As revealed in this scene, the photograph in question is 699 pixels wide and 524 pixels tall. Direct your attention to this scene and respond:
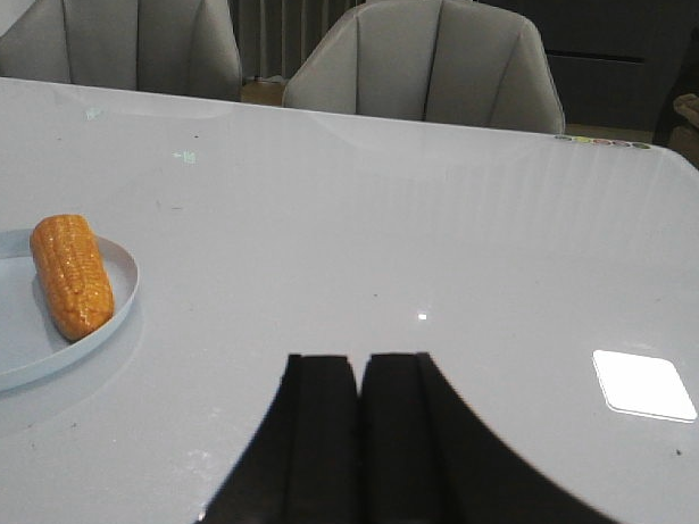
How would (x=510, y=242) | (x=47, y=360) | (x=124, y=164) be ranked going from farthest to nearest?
(x=124, y=164), (x=510, y=242), (x=47, y=360)

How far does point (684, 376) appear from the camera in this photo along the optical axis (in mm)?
392

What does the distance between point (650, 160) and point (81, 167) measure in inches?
29.30

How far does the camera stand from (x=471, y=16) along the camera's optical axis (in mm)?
992

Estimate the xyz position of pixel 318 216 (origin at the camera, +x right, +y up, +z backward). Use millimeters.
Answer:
(-31, 46, -566)

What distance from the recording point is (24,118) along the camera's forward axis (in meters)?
0.769

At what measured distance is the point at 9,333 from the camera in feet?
1.263

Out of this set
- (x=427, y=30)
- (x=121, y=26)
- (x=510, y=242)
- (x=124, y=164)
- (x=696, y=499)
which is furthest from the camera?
(x=121, y=26)

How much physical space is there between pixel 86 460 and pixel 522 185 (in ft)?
1.794

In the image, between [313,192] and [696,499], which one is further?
[313,192]

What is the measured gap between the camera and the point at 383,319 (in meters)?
0.424

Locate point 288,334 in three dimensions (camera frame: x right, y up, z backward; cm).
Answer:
(-4.4, -5.2, -40.1)

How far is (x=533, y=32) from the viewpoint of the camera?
968 millimetres

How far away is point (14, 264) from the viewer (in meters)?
0.455

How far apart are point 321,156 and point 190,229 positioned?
0.812ft

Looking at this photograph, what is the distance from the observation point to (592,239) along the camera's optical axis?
1.849 ft

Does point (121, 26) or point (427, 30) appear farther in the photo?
point (121, 26)

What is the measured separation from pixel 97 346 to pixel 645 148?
793mm

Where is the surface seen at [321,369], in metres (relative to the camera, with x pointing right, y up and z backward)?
(-0.005, -0.021, -0.109)

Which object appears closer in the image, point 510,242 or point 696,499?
point 696,499

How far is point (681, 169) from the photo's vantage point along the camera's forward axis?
30.13 inches

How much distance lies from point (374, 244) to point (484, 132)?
42.2cm

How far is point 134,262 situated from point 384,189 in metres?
0.300
